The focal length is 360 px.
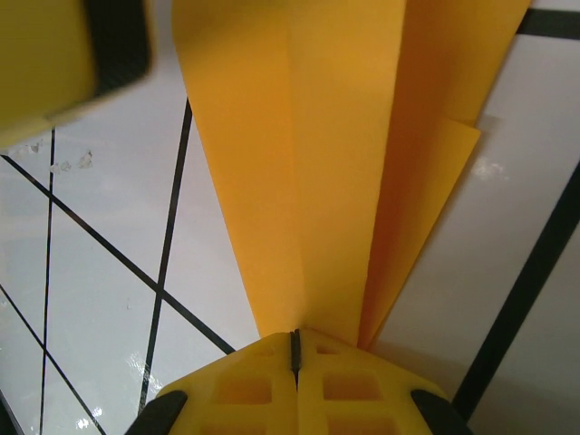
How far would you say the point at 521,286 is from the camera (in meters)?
0.06

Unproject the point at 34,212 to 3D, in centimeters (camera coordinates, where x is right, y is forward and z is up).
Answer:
(-14.4, 20.1, 0.5)

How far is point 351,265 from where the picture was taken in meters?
0.08

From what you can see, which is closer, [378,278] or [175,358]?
[378,278]

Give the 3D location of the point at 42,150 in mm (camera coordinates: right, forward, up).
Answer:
(-129, 184, 37)

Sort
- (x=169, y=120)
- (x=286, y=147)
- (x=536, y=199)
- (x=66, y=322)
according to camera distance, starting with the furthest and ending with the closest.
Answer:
(x=66, y=322)
(x=169, y=120)
(x=286, y=147)
(x=536, y=199)

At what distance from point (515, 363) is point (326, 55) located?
0.07 metres

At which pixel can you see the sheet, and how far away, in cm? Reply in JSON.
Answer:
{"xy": [317, 136], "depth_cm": 7.8}

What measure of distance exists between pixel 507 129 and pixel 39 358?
274 millimetres

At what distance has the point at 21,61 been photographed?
0.03 meters

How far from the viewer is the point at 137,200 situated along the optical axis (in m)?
0.14

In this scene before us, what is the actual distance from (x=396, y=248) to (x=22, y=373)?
11.54 inches

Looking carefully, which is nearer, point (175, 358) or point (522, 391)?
point (522, 391)

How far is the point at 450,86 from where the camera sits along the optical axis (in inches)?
2.46

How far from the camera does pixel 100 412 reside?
17.9 cm

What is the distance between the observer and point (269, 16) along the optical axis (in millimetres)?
85

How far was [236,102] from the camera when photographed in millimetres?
95

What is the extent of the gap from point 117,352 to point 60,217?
75 millimetres
